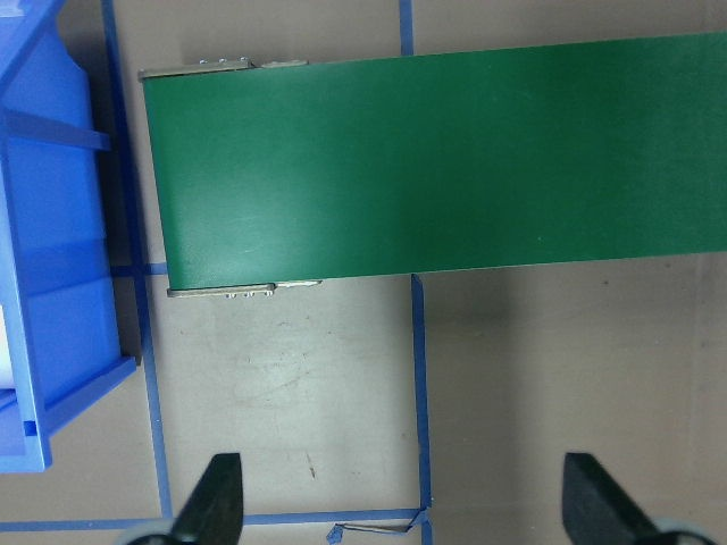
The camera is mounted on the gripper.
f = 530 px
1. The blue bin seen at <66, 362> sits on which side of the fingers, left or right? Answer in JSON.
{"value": "left"}
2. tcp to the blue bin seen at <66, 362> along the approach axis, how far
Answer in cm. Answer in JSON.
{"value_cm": 21.6}
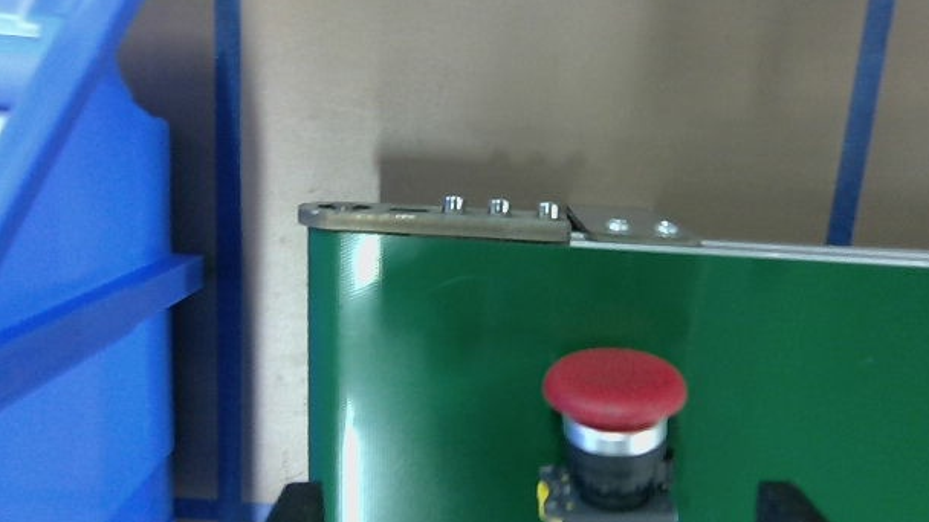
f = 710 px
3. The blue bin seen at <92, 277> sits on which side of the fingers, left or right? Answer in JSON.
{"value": "left"}
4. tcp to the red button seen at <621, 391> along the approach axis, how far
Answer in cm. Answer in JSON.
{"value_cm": 5.1}
